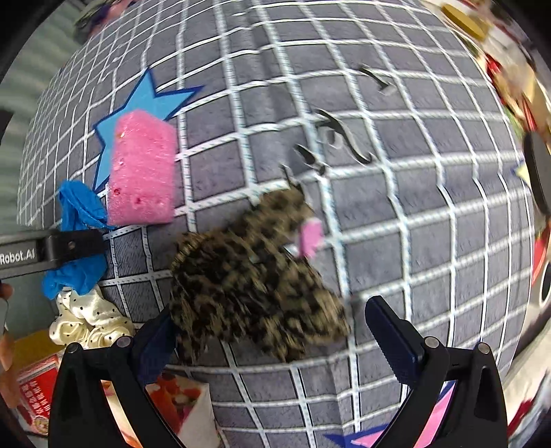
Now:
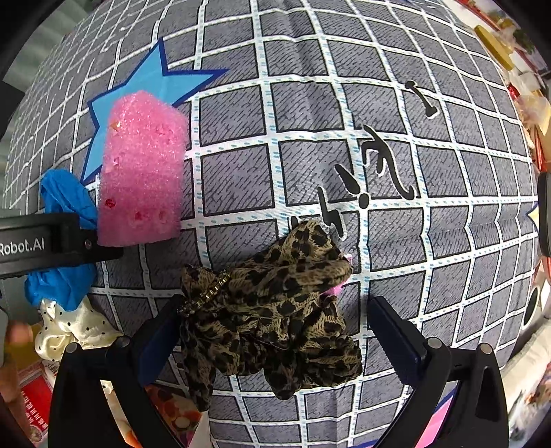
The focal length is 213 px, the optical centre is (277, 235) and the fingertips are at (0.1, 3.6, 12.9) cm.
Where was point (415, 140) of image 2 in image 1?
[370, 114]
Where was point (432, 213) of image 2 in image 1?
[398, 177]
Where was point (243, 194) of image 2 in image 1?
[222, 180]
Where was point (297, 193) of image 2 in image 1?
[265, 173]
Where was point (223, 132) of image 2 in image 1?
[204, 135]
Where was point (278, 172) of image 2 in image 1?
[249, 159]
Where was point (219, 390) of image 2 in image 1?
[217, 367]
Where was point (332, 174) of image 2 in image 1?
[293, 154]
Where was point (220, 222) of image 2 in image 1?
[205, 205]
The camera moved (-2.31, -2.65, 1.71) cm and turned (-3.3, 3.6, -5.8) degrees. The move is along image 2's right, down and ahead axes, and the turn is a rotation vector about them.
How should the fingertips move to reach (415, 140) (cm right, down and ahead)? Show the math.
Match in image 1: (370, 114)
Lens distortion: too large to triangulate
Depth by eye ≈ 11.0 cm
Right of the camera ≈ 9.3 cm
Down from the camera ≈ -6.4 cm
Offset = (right, down, depth) - fingertips = (9.3, -6.4, 11.0) - (0.1, 3.6, 12.9) = (9.2, -10.0, -1.9) cm
Is that point where the fingertips would close? no
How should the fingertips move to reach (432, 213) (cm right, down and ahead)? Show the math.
Match in image 1: (398, 177)
Lens distortion: too large to triangulate
Depth by eye ≈ 11.2 cm
Right of the camera ≈ 10.2 cm
Down from the camera ≈ -1.4 cm
Offset = (right, down, depth) - fingertips = (10.2, -1.4, 11.2) - (0.1, 3.6, 12.9) = (10.1, -5.0, -1.7) cm
Is that point where the fingertips would close? no
